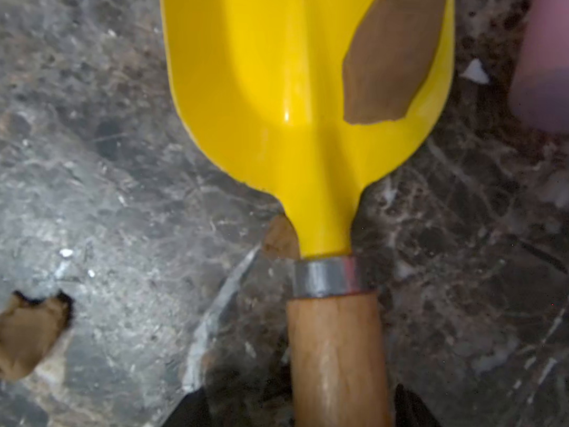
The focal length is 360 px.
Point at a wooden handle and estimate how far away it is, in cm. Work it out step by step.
Position in the image: (335, 330)
Endpoints: (294, 410), (388, 401)
Apparent size = sqrt((388 - 294)**2 + (410 - 401)**2) = 94 px
Actual size ~ 2.1 cm
Distance = focal length * actual size / apparent size = 360 * 2.1 / 94 = 8.0 cm
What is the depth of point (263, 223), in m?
0.100
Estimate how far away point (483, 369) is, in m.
0.107
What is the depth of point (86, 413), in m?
0.099
